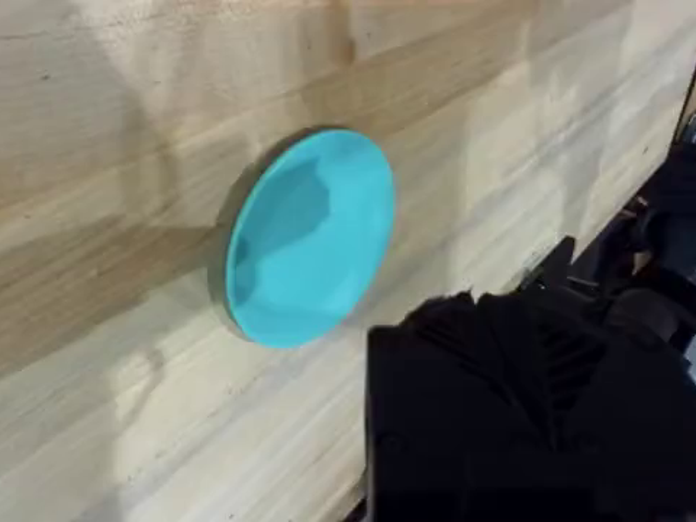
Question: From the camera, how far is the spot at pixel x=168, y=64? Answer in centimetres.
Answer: 18.3 cm

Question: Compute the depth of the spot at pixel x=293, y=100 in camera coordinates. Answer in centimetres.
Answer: 23.0 cm

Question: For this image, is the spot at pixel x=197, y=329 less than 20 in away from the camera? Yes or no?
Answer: Yes

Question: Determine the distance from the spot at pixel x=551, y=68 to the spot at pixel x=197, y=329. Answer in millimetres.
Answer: 336 mm

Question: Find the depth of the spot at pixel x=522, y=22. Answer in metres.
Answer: 0.351 m

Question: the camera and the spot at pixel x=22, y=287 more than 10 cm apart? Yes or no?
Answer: Yes

